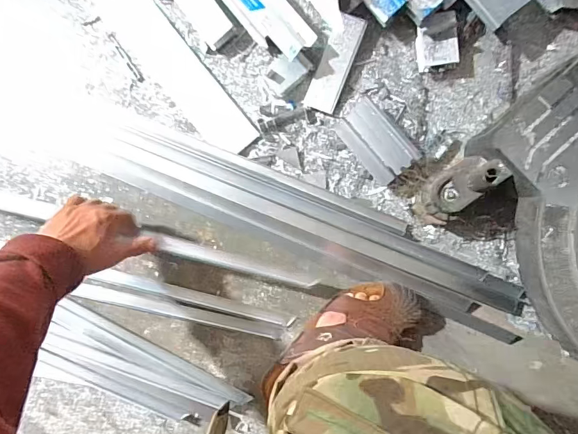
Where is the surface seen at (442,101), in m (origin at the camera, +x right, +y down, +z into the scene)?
(0.221, -0.166, 0.587)

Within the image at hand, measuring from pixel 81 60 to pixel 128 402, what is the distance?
1.724 ft

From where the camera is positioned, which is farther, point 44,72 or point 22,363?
point 44,72

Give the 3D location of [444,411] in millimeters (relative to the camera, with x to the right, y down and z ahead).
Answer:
(59, 74, 153)

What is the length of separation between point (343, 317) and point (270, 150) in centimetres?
26.0

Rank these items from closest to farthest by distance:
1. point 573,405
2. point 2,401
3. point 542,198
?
point 2,401, point 542,198, point 573,405

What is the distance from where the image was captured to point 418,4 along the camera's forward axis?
53.9 centimetres

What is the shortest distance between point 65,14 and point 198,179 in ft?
1.054

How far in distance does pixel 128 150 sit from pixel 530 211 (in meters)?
0.541

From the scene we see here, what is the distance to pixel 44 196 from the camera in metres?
0.621

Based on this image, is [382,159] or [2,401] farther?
[382,159]

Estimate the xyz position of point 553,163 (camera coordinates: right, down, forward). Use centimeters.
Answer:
(28.9, -5.9, 44.6)

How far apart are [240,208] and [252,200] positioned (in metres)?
0.022

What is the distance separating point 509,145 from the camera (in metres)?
0.447

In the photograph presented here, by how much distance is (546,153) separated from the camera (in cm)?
44.5

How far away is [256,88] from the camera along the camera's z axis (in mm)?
601

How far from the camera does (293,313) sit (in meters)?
0.601

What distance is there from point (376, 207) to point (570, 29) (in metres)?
0.363

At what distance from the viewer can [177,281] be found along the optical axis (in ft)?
2.019

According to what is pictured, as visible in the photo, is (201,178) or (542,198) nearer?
(542,198)

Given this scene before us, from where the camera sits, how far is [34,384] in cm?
61.9

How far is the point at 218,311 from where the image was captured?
0.607 meters

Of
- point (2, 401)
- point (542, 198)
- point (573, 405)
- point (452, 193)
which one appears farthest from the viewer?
point (573, 405)
